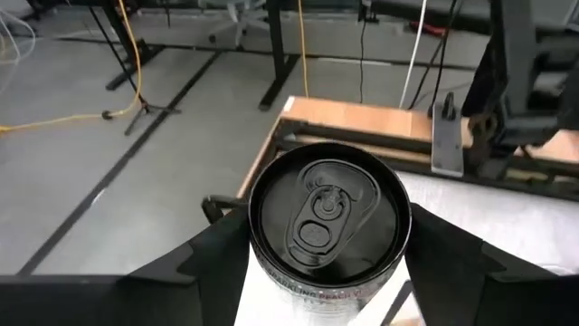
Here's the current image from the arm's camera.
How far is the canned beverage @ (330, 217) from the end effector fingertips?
Around 1.1 cm, I'd say.
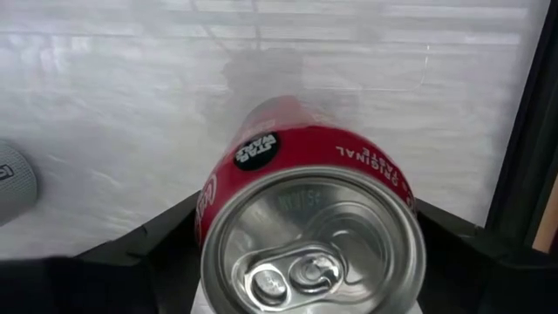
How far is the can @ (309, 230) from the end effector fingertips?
Around 4.0 cm, I'd say.
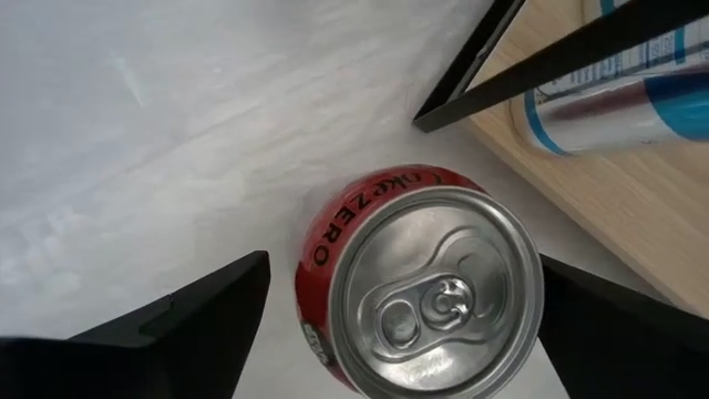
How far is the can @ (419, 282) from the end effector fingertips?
Around 2.9 cm, I'd say.
